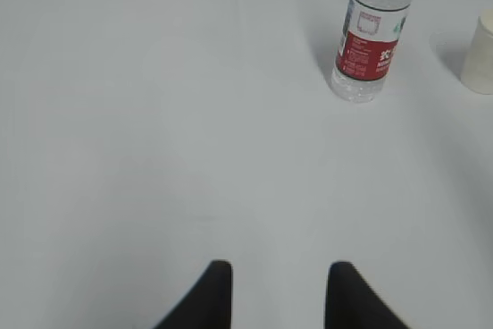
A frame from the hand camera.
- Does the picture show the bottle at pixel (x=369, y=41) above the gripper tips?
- Yes.
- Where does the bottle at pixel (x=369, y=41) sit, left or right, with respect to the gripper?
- Right, judging by the image.
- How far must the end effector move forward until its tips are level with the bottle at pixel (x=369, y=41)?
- 357 millimetres forward.
